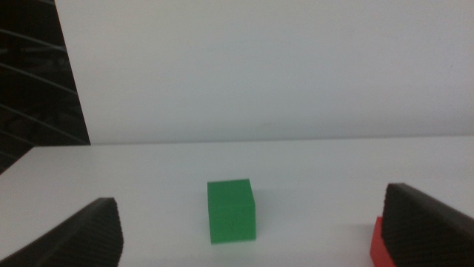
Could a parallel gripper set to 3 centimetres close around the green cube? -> no
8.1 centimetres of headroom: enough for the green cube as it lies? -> yes
